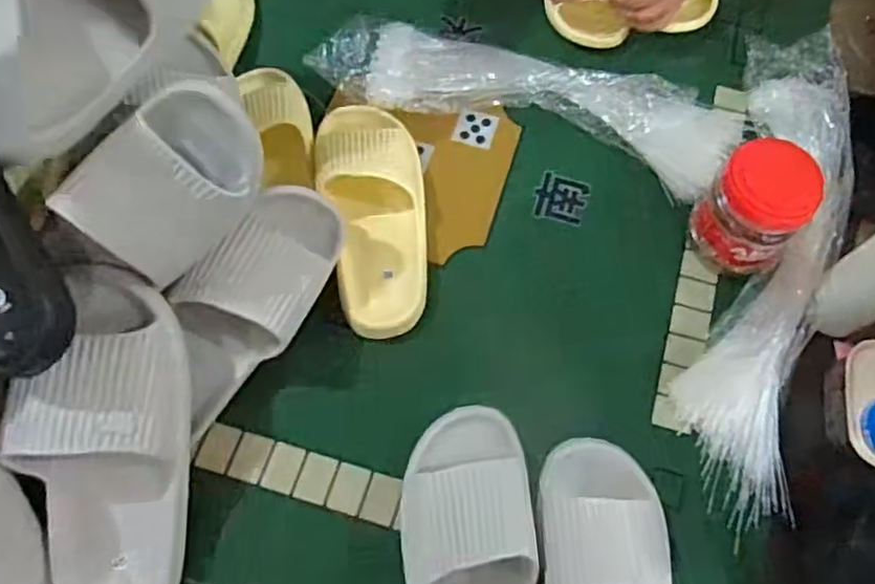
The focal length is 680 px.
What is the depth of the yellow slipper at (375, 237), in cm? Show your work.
Opposite edges: (360, 105), (387, 339)
Actual size parallel to the image plane ~ 23.7 cm
Size in pixels = sqrt((387 - 360)**2 + (339 - 105)**2) = 236 px
Depth = focal length * actual size / size in pixels = 680 * 23.7 / 236 = 68.3 cm
